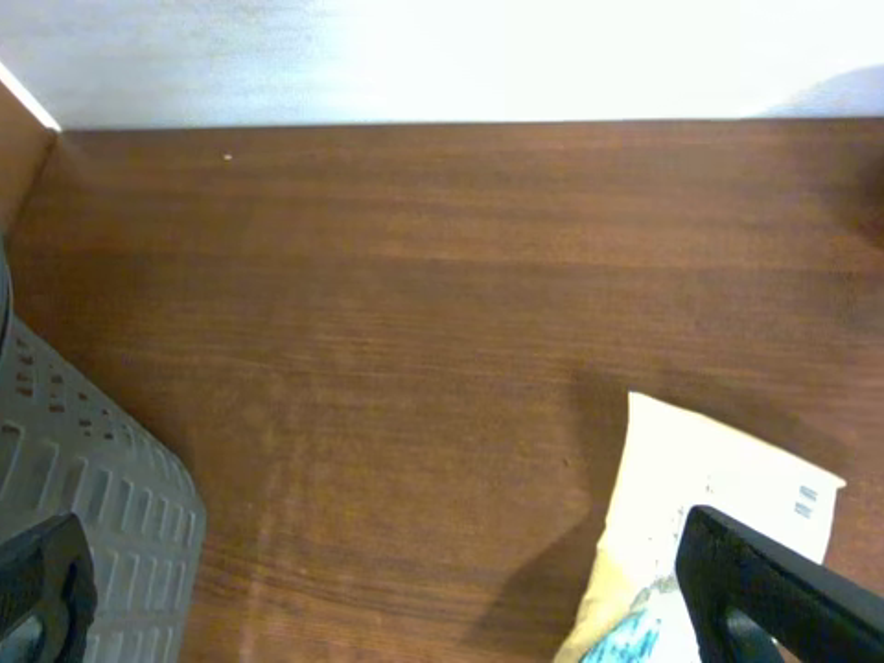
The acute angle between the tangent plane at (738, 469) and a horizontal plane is 6°.
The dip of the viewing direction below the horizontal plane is 64°.
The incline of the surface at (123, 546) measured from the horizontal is 79°.
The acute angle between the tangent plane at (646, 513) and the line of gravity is 53°.
